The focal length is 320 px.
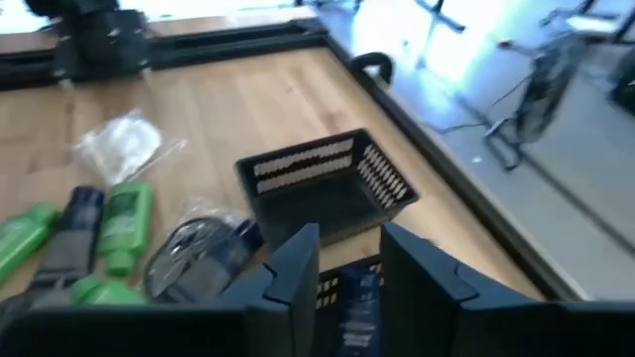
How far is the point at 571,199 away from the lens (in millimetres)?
1539

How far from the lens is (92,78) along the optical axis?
1.529 feet

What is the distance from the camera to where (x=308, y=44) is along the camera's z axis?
59.2 cm

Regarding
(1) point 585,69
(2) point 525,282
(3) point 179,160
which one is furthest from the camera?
(1) point 585,69

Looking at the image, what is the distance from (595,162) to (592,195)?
284 millimetres

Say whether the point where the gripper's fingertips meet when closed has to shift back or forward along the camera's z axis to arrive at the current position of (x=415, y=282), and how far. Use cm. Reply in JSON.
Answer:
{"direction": "back", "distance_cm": 3.4}

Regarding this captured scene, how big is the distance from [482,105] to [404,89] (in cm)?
49.1

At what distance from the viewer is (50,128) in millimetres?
405

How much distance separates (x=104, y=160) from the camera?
0.36 m

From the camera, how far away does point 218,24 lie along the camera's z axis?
594 mm

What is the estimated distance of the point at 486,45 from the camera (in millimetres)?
2544

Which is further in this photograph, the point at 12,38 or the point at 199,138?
the point at 12,38

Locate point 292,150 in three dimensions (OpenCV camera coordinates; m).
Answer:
(-0.033, -0.030, 0.340)

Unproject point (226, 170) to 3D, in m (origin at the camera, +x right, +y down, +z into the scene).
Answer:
(-0.116, -0.011, 0.383)

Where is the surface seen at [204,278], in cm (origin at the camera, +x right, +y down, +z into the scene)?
(-10.0, 8.4, 27.1)

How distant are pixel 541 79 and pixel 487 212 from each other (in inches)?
58.40

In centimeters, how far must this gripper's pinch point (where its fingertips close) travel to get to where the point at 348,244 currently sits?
22.7

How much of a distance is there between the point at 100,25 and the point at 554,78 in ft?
5.74

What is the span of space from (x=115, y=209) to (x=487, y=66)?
8.473 feet

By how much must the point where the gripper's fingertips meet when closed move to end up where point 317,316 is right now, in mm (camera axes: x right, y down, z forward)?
(-16, 101, 169)

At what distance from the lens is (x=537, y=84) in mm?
1486

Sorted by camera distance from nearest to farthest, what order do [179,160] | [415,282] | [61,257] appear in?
1. [415,282]
2. [61,257]
3. [179,160]

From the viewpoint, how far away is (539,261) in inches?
12.60

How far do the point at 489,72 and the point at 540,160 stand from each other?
0.86 m

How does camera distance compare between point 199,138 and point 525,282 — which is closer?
point 525,282

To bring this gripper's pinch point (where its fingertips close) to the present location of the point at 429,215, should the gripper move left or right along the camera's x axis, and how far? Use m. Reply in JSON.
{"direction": "right", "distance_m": 0.108}
